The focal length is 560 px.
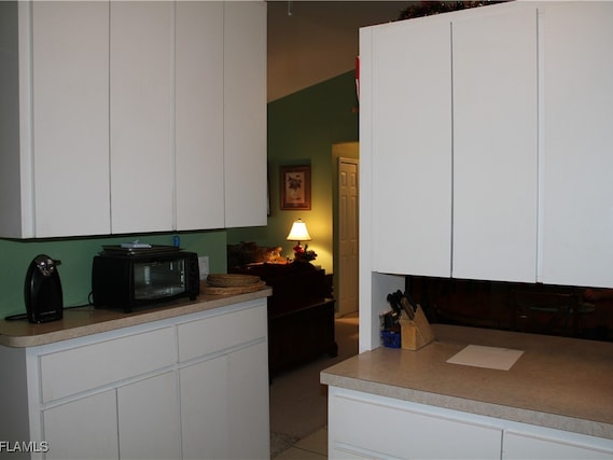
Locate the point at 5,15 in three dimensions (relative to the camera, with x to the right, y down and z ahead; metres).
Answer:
(-1.14, -0.81, 2.17)

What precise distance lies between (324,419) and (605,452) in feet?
8.47

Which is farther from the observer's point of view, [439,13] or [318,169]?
[318,169]

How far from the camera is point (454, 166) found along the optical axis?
1935 millimetres

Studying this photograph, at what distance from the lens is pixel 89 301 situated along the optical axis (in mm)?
2713

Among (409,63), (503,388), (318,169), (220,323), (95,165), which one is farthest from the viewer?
(318,169)

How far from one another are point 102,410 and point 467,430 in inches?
57.6

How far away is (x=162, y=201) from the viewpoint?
269 centimetres

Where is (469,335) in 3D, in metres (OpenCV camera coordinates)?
(0.69, 0.44, 2.37)

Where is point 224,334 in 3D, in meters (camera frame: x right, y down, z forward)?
(-0.41, 0.53, 2.87)

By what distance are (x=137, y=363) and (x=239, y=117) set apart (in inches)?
55.0

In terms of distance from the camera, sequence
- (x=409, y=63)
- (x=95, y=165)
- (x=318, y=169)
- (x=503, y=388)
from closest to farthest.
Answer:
(x=503, y=388) < (x=409, y=63) < (x=95, y=165) < (x=318, y=169)

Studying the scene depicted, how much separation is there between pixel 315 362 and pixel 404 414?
3584 mm

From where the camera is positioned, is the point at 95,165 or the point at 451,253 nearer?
the point at 451,253

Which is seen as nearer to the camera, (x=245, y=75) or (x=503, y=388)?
(x=503, y=388)

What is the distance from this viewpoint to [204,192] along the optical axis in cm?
290

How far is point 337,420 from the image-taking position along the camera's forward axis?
74.2 inches

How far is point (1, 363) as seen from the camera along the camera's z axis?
219 cm

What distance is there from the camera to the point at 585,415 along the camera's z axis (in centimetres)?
149

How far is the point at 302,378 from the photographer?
15.7 ft

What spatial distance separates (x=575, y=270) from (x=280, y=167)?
6448 millimetres

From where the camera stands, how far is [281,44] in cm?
586

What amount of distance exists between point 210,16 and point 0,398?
1998 mm
